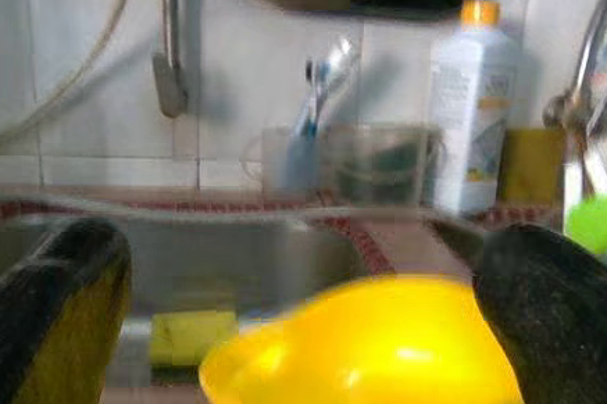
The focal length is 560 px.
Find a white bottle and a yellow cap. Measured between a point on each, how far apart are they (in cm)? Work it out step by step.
White bottle: at (475, 64), depth ≈ 57.0 cm
Yellow cap: at (478, 11), depth ≈ 58.3 cm
Difference across the image ≈ 5.9 cm
Depth difference = 58.3 − 57.0 = 1.3 cm
Distance = √(difference across the image² + depth difference²) = √(5.9² + 1.3²) = 6.0 cm
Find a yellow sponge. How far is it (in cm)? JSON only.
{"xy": [185, 335], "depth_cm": 60.7}
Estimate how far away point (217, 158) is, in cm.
68.5
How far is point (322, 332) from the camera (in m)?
0.264
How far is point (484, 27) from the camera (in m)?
0.581
